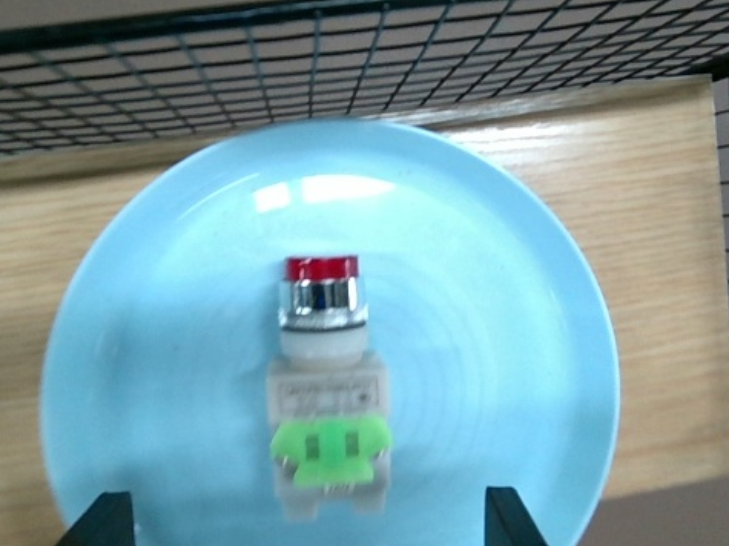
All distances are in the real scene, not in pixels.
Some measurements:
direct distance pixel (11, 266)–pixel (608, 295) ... 21 cm.
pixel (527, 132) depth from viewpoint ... 21 cm.
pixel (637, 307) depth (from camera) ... 22 cm.
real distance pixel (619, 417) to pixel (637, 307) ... 4 cm.
